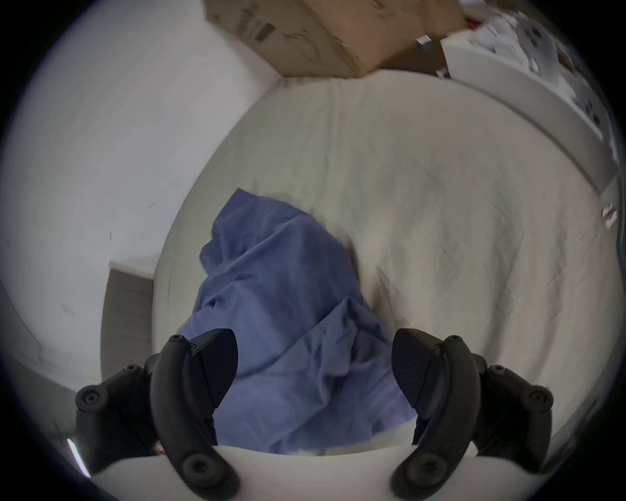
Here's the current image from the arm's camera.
What's the distance from my viewpoint to point (381,298)? 15.1 centimetres
Relative to the camera, is point (185,172) nearer than point (198,234)? Answer yes or no. no
What is the depth value of point (201,117)? 58.5 centimetres
i need the depth for point (328,216) 21.0 centimetres
Quick sanity check: point (340,192) more than 40 centimetres out from the camera? Answer yes or no. no
Report the depth value at point (320,190). 22.9 centimetres
How distant is point (340,192) from point (381,298)? 12.9 centimetres
